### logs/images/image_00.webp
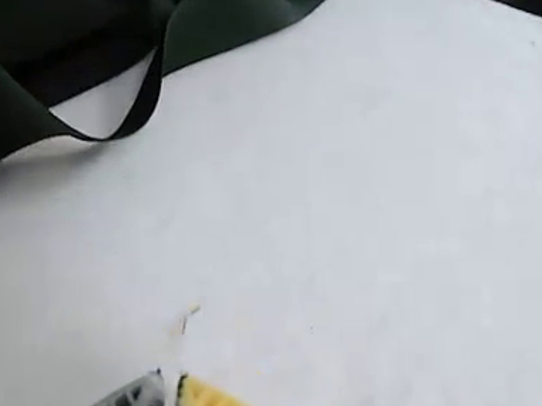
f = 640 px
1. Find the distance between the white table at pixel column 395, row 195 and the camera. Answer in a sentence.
The camera is 304 mm from the white table at pixel column 395, row 195.
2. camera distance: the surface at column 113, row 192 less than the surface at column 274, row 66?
Yes.
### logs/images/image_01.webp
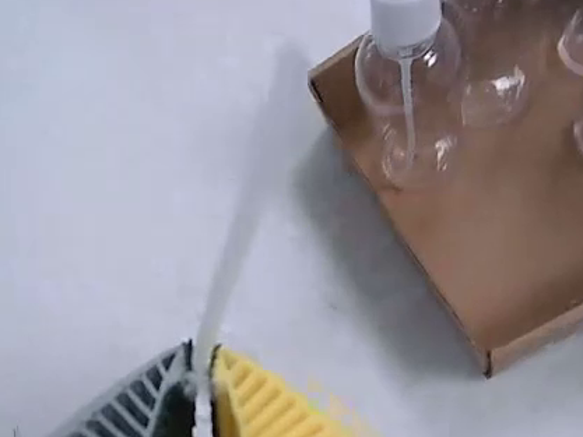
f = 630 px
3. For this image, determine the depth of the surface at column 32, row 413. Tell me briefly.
340 mm, roughly.
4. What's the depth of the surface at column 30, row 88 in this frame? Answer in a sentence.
I'd estimate 416 mm.
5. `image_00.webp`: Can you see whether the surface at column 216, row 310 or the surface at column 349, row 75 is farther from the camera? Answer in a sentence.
The surface at column 349, row 75 is deeper.
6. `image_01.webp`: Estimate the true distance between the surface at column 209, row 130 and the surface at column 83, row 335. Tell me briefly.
Close to 140 mm.
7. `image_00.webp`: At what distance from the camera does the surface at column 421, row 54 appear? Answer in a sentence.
I'd estimate 392 mm.
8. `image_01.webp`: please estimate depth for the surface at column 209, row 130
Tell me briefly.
Estimated at 372 mm.
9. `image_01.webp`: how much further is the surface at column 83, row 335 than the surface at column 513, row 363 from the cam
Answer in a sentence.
The surface at column 83, row 335 is farther by 57 mm.
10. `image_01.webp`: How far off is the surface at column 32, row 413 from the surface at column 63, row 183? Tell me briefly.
Somewhere around 139 mm.
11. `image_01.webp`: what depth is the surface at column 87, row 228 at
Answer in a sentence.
The depth is 371 mm.
